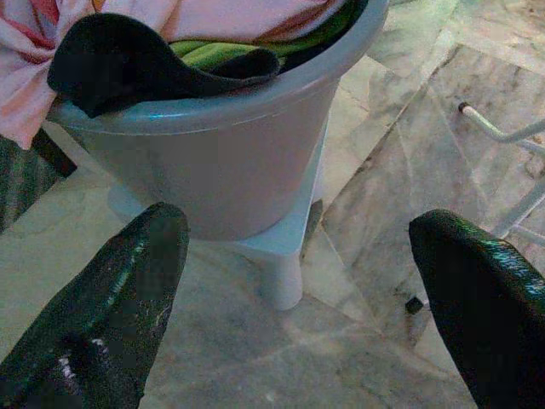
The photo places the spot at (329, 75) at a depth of 0.188 m.
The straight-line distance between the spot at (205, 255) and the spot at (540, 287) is 0.693 m.
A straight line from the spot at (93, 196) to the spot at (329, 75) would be 0.755 m long.
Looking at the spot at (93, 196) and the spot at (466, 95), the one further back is the spot at (466, 95).
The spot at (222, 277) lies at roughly 0.701 m from the camera.
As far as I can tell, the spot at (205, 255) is 0.720 m from the camera.
